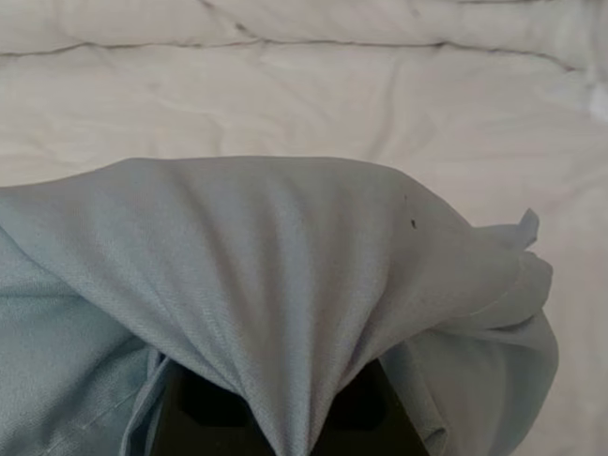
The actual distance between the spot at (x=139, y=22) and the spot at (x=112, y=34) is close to 60 mm.
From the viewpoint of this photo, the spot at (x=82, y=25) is 1117 mm away.
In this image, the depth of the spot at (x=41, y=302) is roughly 122 mm.
